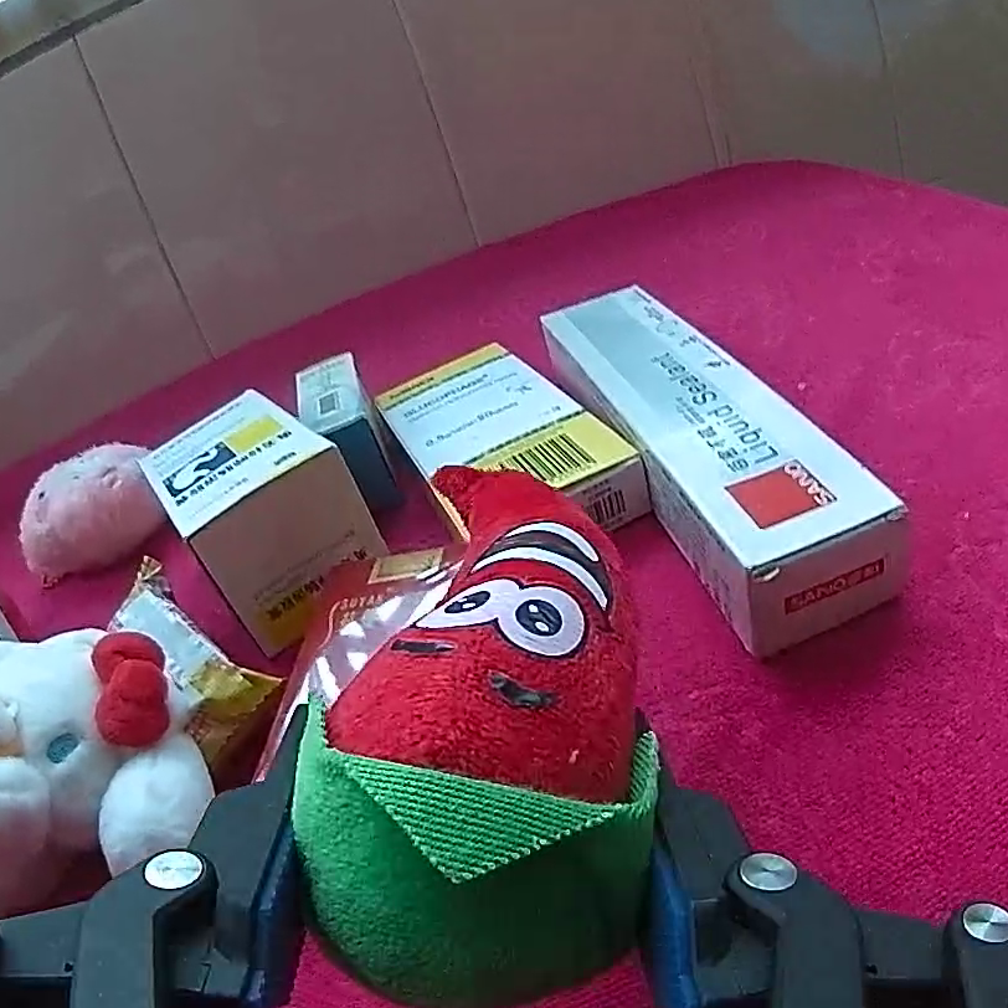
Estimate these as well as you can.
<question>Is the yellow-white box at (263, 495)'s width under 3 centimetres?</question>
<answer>Nope.</answer>
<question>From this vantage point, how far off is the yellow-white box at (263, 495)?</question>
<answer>About 0.205 metres.</answer>
